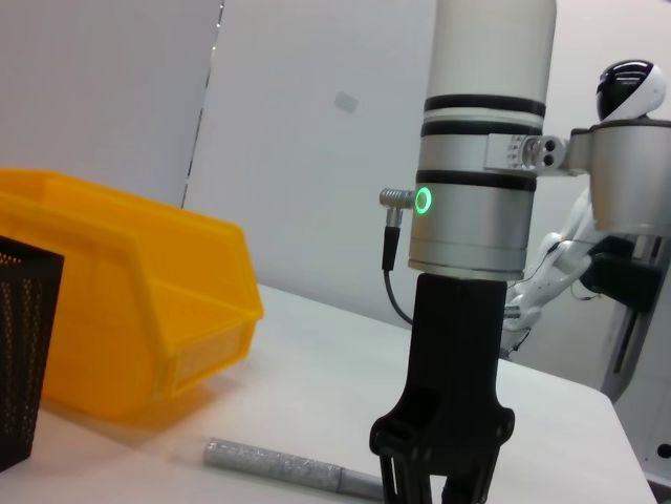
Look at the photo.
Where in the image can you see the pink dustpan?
Not in view.

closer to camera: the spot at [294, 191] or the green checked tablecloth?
No green checked tablecloth visible.

